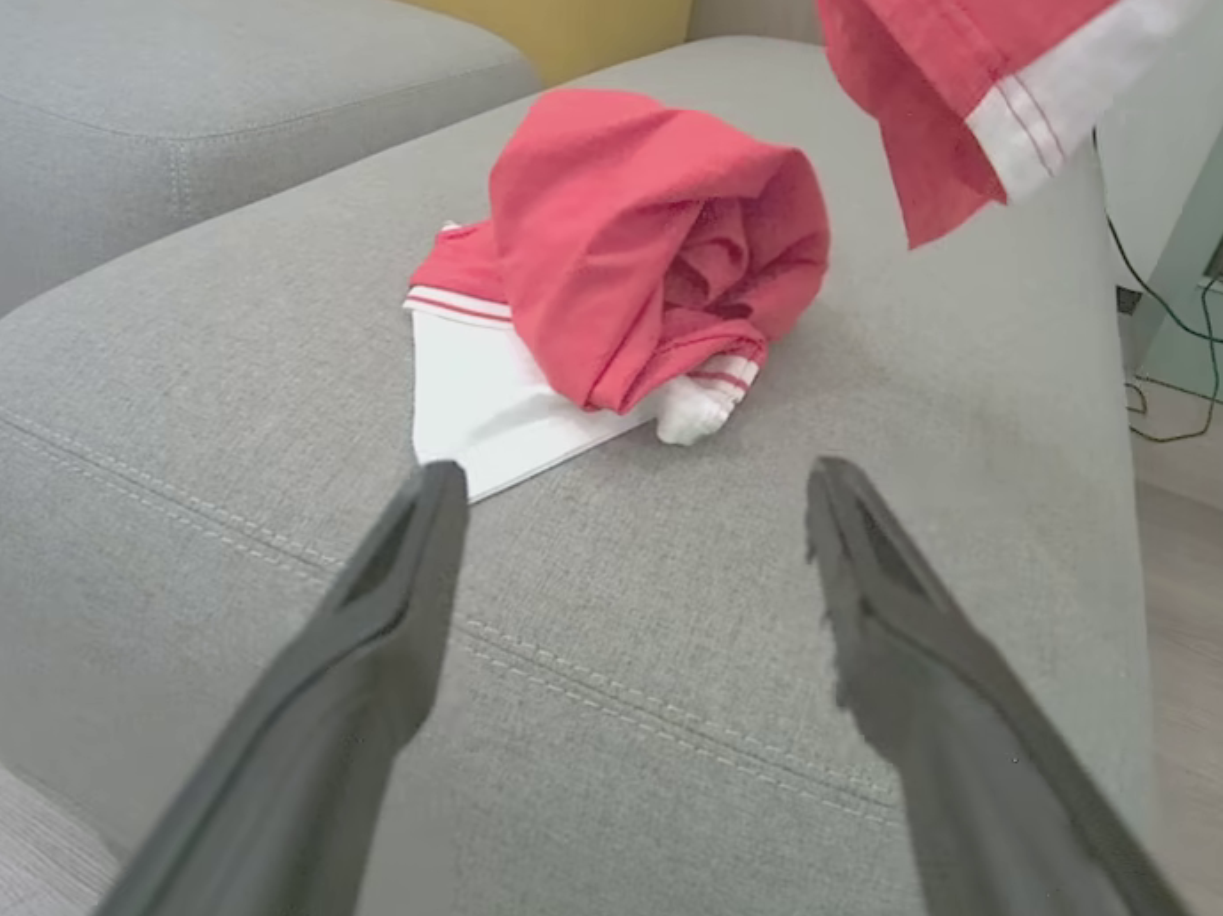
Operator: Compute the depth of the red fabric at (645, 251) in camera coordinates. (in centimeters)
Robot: roughly 33.4cm
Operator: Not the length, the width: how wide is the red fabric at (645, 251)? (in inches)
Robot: roughly 5.6in
